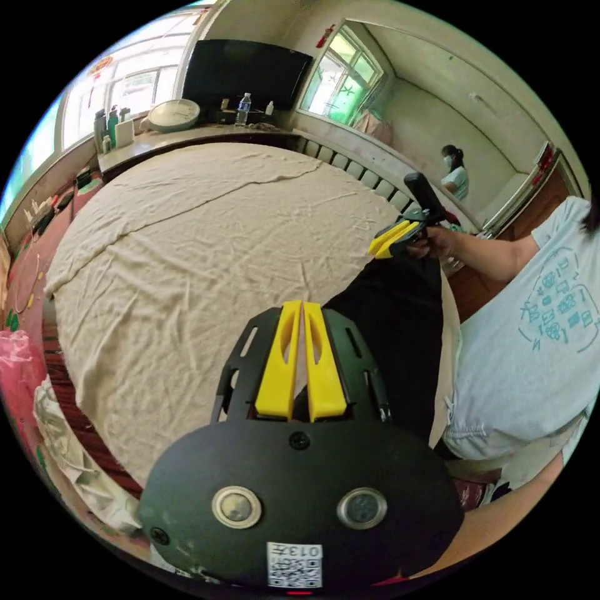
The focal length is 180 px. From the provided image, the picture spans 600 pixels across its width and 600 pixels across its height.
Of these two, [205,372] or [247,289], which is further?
[247,289]

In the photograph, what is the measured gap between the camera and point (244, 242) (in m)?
0.38

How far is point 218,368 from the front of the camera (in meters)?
0.24

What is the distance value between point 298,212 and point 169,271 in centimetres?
40.1

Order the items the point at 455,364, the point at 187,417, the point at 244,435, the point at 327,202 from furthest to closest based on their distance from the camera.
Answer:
the point at 327,202, the point at 455,364, the point at 187,417, the point at 244,435

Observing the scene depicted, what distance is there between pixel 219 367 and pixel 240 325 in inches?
3.11

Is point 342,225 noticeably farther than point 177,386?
Yes

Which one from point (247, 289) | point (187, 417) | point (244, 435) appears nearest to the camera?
point (244, 435)

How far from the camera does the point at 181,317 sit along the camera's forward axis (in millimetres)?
257

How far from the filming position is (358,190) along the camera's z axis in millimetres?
819

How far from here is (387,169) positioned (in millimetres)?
1109

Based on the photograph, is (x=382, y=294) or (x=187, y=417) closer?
(x=187, y=417)

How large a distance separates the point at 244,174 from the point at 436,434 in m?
1.02

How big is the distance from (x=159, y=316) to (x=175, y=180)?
0.51 m

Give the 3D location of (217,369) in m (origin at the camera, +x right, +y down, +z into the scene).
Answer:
(-0.132, 0.099, 0.243)

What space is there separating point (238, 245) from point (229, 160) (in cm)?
56.0

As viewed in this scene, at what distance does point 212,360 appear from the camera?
247 millimetres

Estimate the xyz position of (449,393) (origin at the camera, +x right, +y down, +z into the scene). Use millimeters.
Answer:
(432, 259, 371)

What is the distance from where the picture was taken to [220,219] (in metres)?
0.39

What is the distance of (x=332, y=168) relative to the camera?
2.943ft

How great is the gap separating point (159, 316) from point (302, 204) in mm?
525

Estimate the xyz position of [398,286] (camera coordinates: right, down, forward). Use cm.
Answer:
(26.0, -5.2, 43.7)

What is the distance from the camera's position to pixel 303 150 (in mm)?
1265
